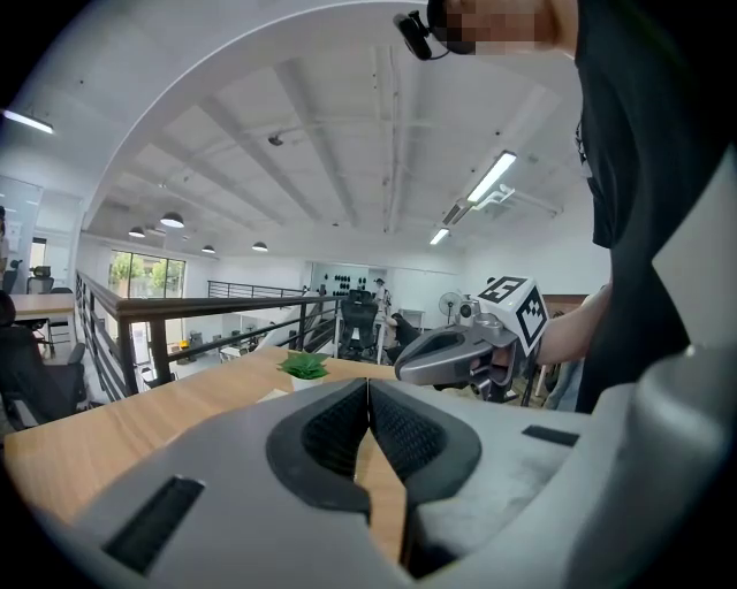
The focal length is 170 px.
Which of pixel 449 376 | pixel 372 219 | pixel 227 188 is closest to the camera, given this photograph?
pixel 449 376

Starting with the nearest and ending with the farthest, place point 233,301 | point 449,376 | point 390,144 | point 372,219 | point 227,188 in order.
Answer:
point 449,376, point 233,301, point 390,144, point 227,188, point 372,219

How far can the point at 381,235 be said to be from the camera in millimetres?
5957

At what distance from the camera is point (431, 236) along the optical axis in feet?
19.069

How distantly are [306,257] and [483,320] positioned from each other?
6.460 metres

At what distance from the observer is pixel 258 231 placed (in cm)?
602.7

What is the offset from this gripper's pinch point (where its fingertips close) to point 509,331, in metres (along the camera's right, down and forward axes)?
(0.158, -0.010, 0.059)

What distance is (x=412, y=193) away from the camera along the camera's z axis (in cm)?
369.9

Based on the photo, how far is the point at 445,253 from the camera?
229.32 inches

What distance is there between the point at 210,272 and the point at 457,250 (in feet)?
32.969

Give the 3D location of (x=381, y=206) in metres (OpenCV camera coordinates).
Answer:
(0.403, -2.535, 4.636)

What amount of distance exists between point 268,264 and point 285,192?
303.2 cm

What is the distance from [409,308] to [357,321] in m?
3.874

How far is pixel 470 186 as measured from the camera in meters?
2.786

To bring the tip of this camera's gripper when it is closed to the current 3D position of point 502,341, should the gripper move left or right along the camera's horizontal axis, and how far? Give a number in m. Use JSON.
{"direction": "right", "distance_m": 0.145}

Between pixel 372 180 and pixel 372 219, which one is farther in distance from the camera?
pixel 372 219

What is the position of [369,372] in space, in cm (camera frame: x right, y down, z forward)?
(0.8, 40.0, 85.6)

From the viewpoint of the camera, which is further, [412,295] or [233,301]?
[412,295]

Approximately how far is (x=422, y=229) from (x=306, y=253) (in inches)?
163.77

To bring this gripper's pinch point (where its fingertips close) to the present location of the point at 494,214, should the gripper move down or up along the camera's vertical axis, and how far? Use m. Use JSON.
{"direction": "up", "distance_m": 1.691}

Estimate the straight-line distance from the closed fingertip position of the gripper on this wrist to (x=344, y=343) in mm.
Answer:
2476

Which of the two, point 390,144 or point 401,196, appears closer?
point 390,144

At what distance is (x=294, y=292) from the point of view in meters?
6.137

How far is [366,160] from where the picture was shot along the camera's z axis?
2875mm

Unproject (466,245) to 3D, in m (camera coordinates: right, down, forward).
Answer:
(3.524, -1.765, 5.572)

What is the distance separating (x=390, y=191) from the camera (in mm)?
3521

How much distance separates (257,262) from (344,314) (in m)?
5.535
